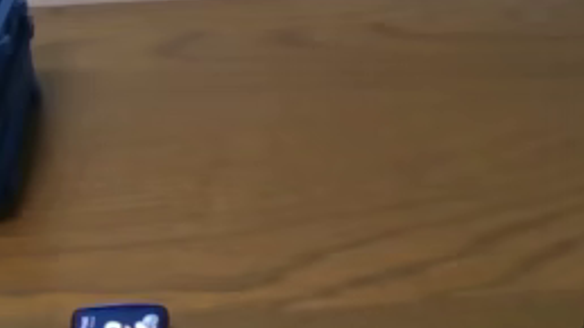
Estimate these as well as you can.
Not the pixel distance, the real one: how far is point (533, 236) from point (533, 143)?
approx. 8 centimetres
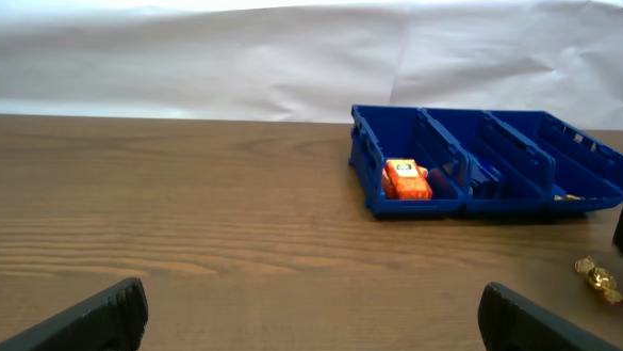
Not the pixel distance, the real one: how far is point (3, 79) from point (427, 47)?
approx. 69 centimetres
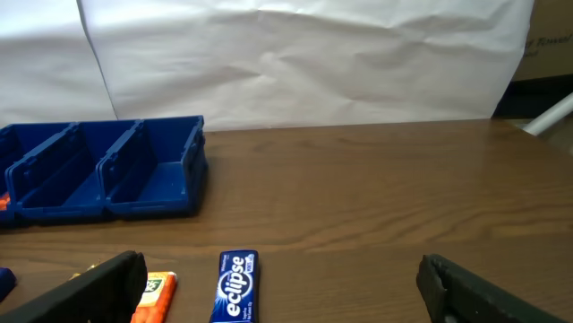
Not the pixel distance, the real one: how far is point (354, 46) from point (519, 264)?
approx. 43 centimetres
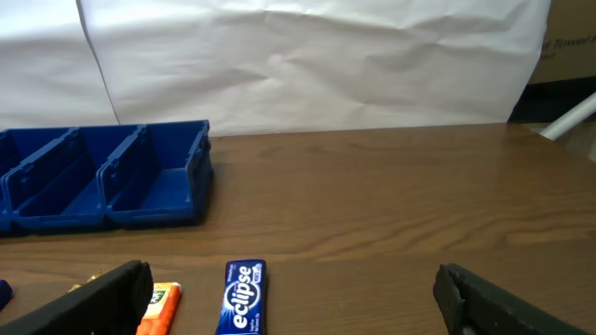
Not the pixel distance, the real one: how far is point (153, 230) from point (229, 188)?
approx. 12 centimetres
